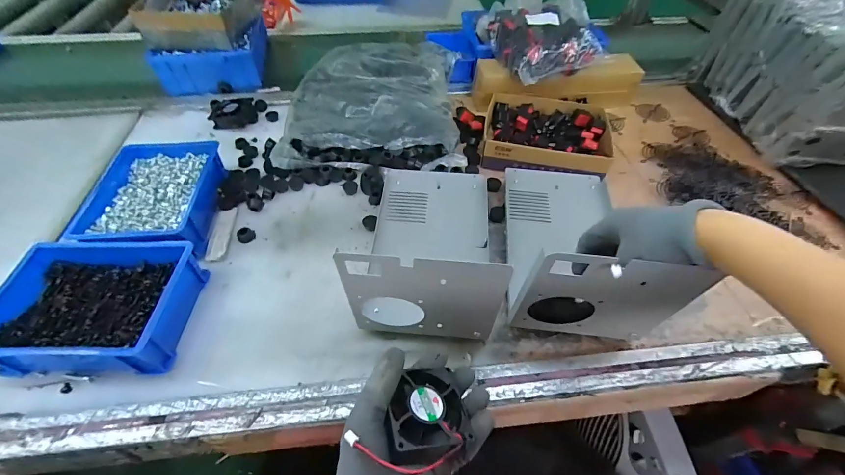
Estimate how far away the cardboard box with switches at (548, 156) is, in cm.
67.1
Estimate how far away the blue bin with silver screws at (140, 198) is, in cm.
55.6
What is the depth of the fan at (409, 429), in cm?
32.2
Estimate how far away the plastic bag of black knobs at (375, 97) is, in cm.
71.9
